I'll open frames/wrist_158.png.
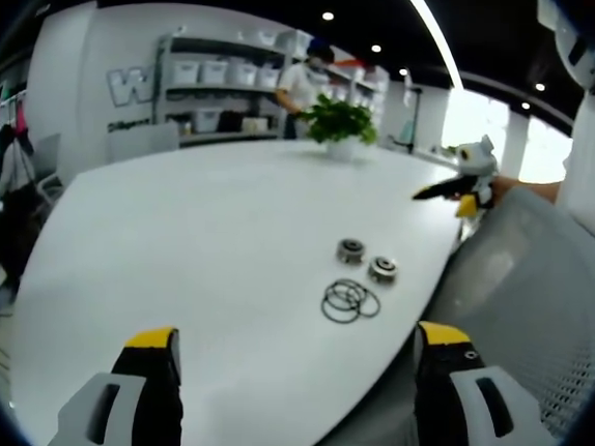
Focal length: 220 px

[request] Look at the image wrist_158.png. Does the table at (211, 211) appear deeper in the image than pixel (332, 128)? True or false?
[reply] False
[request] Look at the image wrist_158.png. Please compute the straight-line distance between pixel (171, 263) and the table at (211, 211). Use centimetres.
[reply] 16.3
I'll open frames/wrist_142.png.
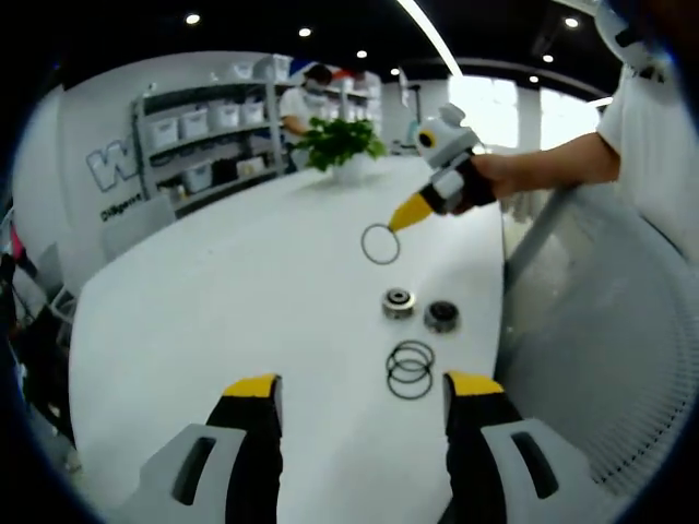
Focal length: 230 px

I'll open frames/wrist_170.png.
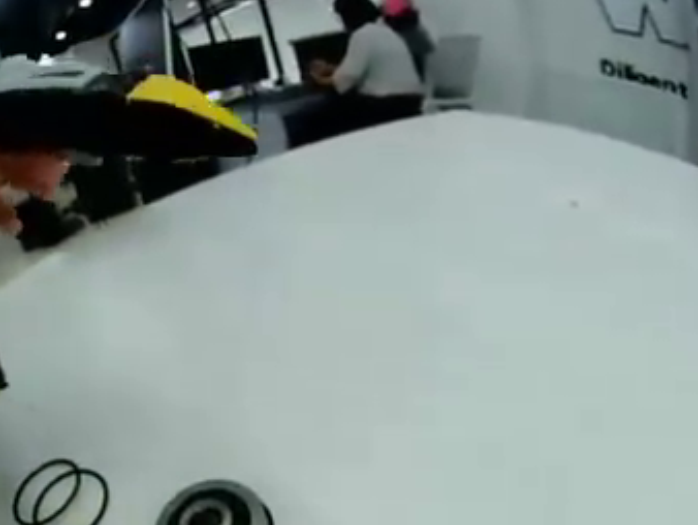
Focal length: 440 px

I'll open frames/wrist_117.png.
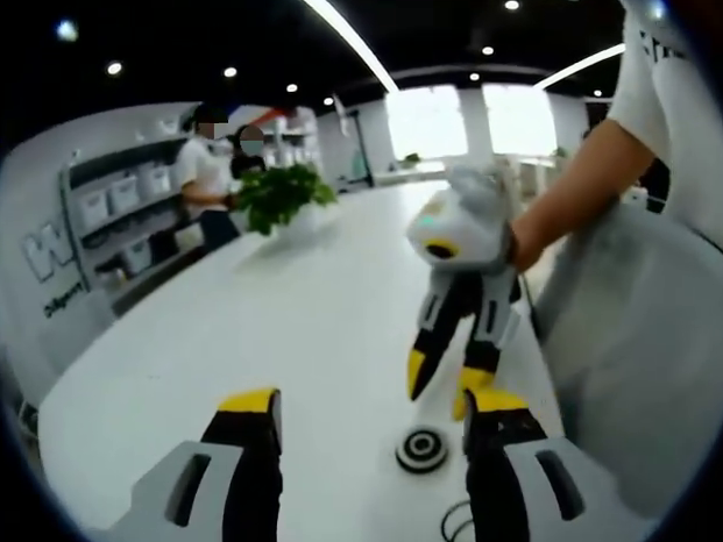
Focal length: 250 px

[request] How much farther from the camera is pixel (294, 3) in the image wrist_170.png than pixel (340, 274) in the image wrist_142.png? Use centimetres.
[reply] 317.2
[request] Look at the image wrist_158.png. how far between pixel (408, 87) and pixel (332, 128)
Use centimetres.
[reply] 160.6
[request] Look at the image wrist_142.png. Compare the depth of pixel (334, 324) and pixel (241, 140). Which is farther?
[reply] pixel (241, 140)
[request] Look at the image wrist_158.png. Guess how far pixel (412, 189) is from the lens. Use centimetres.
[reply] 69.7
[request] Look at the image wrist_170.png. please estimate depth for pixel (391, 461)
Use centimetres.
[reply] 16.7
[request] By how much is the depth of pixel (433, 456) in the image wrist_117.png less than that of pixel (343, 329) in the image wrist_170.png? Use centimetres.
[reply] 10.9
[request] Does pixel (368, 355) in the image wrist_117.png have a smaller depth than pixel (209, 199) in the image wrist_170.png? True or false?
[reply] True
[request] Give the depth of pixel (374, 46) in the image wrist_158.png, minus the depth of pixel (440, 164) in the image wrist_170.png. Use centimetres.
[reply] 244.4
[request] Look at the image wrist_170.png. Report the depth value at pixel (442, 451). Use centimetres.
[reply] 17.0
